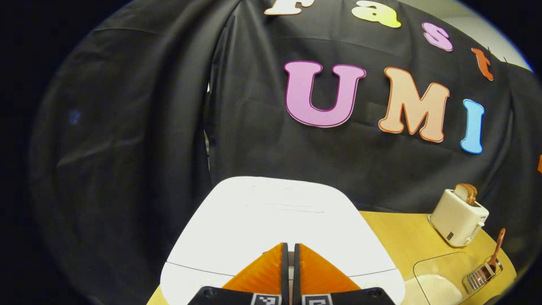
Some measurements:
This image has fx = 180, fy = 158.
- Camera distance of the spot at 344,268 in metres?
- About 0.129 m.
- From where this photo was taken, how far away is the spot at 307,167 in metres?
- About 0.664 m.
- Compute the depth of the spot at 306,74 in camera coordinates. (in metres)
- About 0.614 m.
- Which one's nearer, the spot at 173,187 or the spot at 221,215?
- The spot at 221,215.
